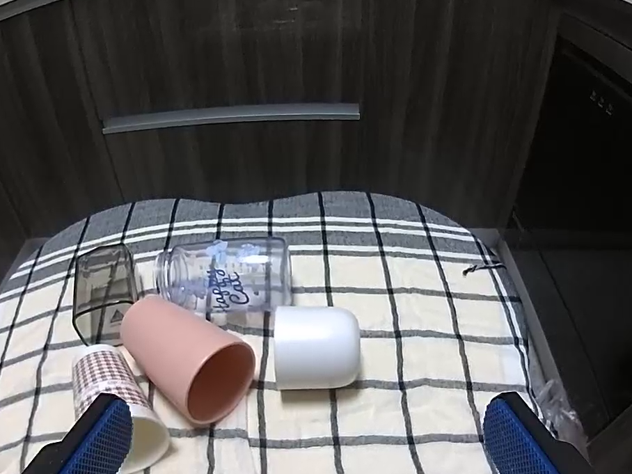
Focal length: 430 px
Pick the houndstooth paper cup located at (106, 378) as your reference: is the white cup located at (317, 346) to the left or to the right in the frame?
a) left b) right
b
The pink cup located at (190, 357) is the target. Which way does the white cup located at (317, 346) have to move in the image to reach it, right or left?
a) right b) left
b
The location of the pink cup located at (190, 357): how do I move the smoky square cup located at (103, 287) there, using the camera's left/right, up/down and forward/back?
a) 10.8 centimeters to the right, 4.7 centimeters down and 7.6 centimeters back b) 10.8 centimeters to the right, 4.7 centimeters up and 7.6 centimeters back c) 10.8 centimeters to the left, 4.7 centimeters down and 7.6 centimeters back d) 10.8 centimeters to the left, 4.7 centimeters up and 7.6 centimeters back
a
For moving the smoky square cup located at (103, 287) to the houndstooth paper cup located at (106, 378), state the direction in the image: up or down.
a) down b) up
a
Can you confirm whether the white cup located at (317, 346) is wider than 4 centimeters?
a) No b) Yes
b
